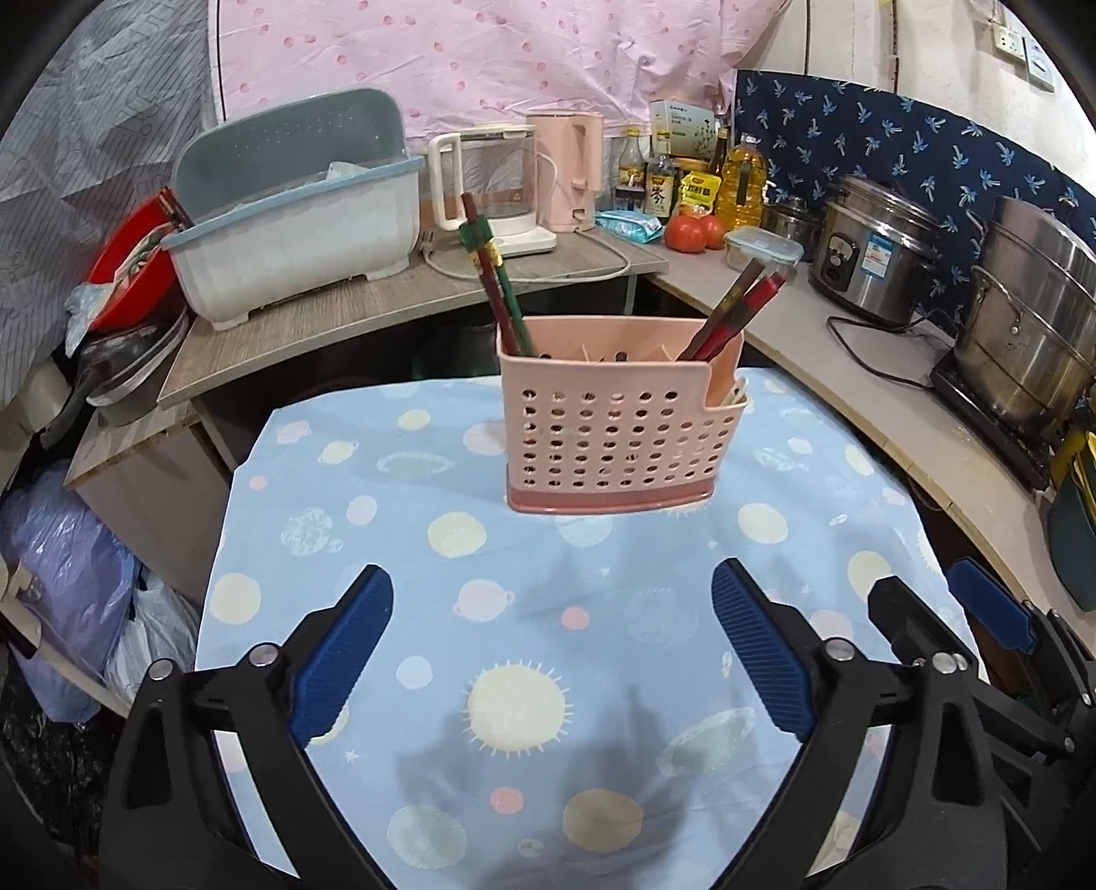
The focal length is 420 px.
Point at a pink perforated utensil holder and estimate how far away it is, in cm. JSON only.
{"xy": [617, 437], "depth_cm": 29.3}
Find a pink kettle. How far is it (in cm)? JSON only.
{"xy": [569, 167], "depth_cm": 63.9}
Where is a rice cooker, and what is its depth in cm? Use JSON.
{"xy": [877, 249], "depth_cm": 50.4}
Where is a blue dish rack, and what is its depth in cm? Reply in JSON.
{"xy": [295, 205], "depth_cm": 40.5}
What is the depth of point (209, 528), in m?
0.573
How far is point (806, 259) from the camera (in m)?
0.807
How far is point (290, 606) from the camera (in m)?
0.262
